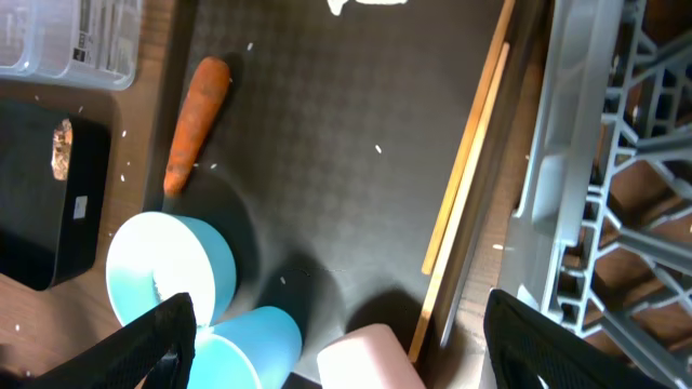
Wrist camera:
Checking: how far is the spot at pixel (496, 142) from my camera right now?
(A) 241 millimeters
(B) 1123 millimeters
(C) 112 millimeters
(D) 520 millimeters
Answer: (A) 241 millimeters
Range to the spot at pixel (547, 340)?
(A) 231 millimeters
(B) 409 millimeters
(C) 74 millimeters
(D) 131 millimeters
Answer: (C) 74 millimeters
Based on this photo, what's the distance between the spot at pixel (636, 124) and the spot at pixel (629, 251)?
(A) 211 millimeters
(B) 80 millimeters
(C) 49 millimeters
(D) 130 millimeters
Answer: (B) 80 millimeters
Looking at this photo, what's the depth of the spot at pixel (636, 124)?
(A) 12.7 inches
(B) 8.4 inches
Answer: (B) 8.4 inches
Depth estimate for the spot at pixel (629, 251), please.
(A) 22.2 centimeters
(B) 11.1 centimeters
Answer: (A) 22.2 centimeters
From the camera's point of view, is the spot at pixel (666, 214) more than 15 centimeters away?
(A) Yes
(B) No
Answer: (A) Yes
